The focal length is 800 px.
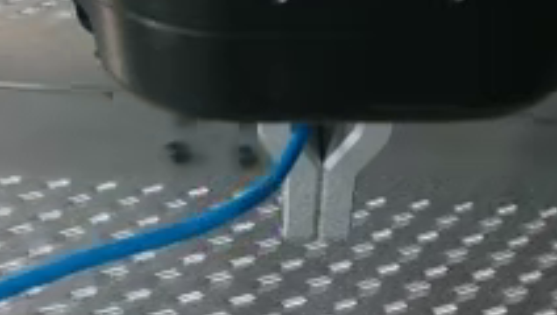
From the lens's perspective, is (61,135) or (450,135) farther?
(450,135)

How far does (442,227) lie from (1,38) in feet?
0.812

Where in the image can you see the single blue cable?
[22,284]

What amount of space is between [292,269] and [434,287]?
0.188 ft

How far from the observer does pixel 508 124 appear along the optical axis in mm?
413

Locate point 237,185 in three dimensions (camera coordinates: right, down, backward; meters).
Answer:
(-0.018, 0.012, -0.353)

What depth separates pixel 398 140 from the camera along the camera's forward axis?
392mm

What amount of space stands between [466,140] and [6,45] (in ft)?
0.790

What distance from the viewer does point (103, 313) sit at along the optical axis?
0.290m

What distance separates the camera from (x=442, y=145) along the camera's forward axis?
1.288 feet

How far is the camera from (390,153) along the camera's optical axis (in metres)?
0.385

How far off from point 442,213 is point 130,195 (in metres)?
0.137

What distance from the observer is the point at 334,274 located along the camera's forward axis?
319 mm

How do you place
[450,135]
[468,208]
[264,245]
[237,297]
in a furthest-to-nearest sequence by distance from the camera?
[450,135] > [468,208] > [264,245] > [237,297]

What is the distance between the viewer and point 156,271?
1.013ft

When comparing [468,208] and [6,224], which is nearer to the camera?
[6,224]

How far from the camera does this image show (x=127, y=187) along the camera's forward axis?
343mm

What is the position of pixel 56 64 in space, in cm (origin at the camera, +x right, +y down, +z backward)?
(-11.4, -4.8, -40.8)
